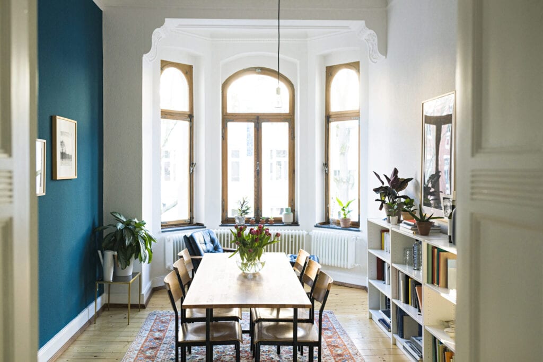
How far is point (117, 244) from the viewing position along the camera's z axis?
5102mm

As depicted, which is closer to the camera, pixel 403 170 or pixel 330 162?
pixel 403 170

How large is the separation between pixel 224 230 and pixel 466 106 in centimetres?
573

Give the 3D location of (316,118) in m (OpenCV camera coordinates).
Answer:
(0.69, -0.97, 7.06)

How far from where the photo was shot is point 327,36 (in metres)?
6.85

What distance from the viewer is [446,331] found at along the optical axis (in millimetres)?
3584

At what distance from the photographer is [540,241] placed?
1.14 metres

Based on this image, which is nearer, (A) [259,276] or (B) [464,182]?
(B) [464,182]

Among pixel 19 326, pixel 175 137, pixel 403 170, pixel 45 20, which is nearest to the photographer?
pixel 19 326

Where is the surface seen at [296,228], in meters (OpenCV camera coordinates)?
(0.39, 0.74, 7.14)

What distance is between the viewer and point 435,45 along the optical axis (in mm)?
4230

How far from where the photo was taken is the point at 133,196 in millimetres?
5641

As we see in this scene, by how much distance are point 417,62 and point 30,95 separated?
13.3 ft

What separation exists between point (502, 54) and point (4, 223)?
150cm

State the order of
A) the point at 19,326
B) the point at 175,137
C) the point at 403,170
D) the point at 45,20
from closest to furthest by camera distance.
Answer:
the point at 19,326 < the point at 45,20 < the point at 403,170 < the point at 175,137

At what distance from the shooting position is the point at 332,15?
571 centimetres

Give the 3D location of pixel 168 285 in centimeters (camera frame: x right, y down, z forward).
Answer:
(-77, 78, 340)

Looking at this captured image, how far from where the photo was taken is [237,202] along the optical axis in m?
7.34

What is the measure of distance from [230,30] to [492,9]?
19.3ft

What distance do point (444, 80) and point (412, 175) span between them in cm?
116

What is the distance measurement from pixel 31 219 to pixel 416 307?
3628 millimetres

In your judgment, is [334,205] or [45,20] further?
[334,205]

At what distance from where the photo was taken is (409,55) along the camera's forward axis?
16.1ft
